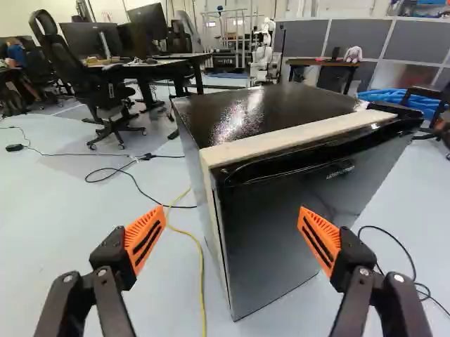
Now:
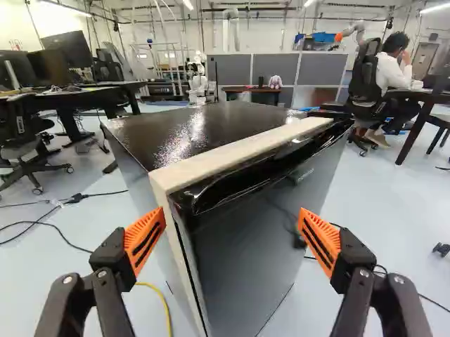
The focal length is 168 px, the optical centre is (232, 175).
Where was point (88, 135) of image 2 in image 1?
[160, 103]
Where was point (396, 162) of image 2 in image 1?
out of view
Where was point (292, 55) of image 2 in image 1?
[382, 22]
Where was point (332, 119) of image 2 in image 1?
[396, 115]
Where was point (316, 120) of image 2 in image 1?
[376, 114]
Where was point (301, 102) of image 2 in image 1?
[385, 81]
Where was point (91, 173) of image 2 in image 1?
[159, 137]
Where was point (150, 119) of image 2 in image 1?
[210, 100]
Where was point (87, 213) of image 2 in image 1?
[153, 169]
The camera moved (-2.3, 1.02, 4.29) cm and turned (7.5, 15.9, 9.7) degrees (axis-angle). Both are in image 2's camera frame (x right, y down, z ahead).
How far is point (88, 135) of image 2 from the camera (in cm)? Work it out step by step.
Same point in image 1: (160, 103)
Lens distortion: small
With the camera's turn undone = (160, 103) rotated by (-7.5, -15.9, -9.7) degrees = (89, 136)
Disparity in x = 89 - 88 = 1 px, too small to triangulate
Depth by eye ≈ 274.0 cm
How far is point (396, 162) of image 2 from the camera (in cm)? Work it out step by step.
Same point in image 1: out of view, so can't triangulate
Depth by eye ≈ 192.5 cm
